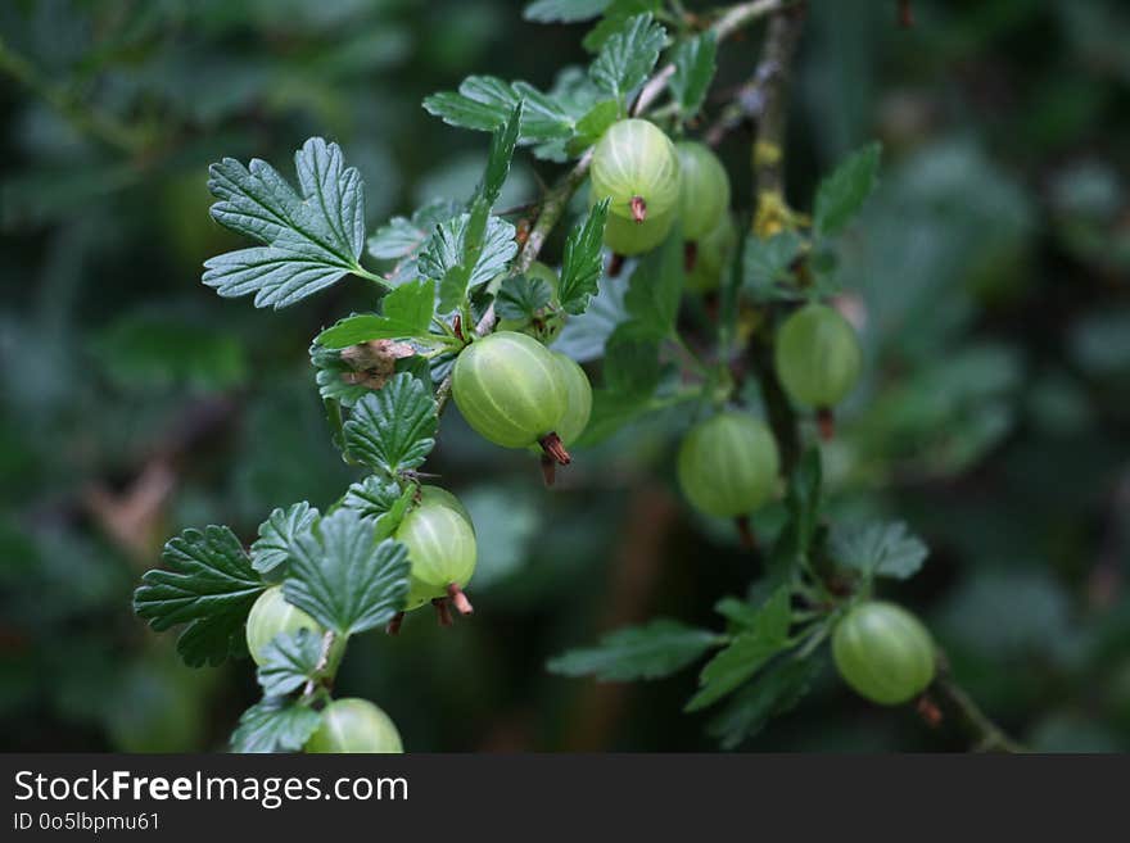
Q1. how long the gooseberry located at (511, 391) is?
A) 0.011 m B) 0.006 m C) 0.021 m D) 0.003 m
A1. C

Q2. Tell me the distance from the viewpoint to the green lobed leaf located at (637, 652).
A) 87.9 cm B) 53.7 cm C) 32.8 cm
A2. C

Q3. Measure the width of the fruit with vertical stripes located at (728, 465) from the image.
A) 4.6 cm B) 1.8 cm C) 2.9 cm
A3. B

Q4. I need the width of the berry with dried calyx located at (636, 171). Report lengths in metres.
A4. 0.015 m

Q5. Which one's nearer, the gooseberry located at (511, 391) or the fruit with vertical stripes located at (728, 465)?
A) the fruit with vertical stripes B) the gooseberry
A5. B

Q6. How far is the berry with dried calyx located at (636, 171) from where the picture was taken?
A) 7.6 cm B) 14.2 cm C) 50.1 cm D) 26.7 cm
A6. D

